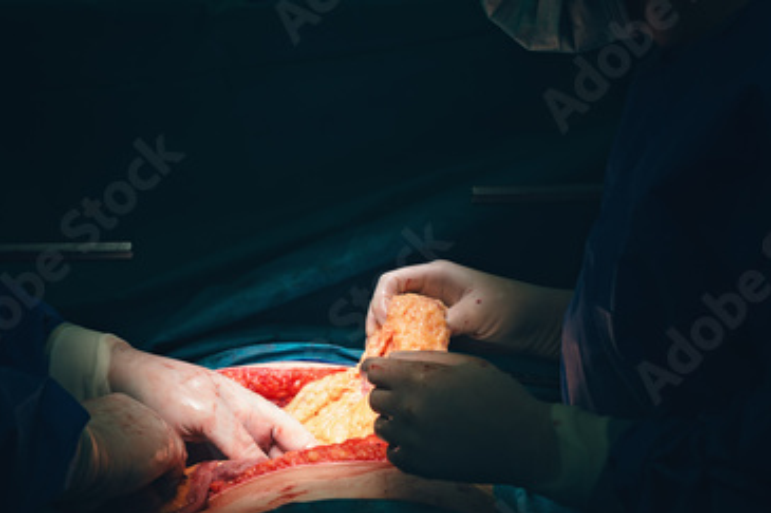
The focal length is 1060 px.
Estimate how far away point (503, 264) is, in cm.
111.8
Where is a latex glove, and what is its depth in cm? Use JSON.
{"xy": [484, 427], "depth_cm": 69.0}
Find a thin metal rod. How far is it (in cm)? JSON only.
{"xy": [32, 252], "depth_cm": 103.3}
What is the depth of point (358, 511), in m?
0.771
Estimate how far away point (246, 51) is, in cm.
101.8
